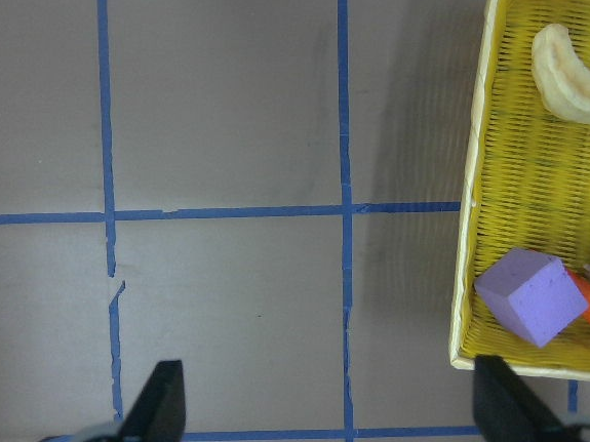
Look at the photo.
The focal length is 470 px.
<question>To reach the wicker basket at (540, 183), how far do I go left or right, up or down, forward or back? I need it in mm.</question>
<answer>right by 241 millimeters; up by 41 millimeters; forward by 327 millimeters</answer>
